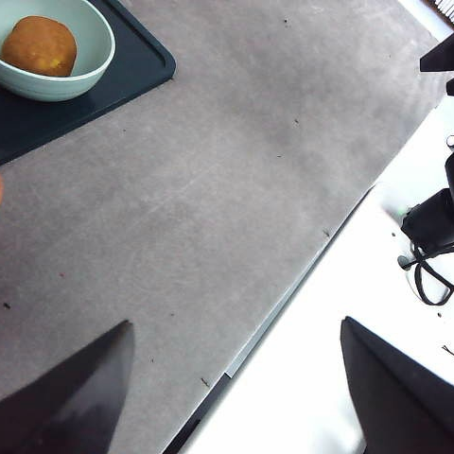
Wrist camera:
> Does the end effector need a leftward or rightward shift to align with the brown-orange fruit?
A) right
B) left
B
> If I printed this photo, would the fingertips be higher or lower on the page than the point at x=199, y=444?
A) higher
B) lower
A
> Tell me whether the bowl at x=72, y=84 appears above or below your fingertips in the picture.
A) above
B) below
A
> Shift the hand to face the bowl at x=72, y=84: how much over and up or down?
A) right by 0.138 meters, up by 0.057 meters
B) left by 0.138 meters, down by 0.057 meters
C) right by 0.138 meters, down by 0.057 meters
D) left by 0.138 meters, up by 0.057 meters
D
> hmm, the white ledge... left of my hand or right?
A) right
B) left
A
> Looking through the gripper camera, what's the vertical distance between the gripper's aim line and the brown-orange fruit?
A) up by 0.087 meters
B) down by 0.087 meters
A
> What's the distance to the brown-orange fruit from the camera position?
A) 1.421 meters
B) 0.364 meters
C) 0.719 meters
B
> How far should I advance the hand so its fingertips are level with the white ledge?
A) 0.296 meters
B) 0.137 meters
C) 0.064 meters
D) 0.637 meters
A
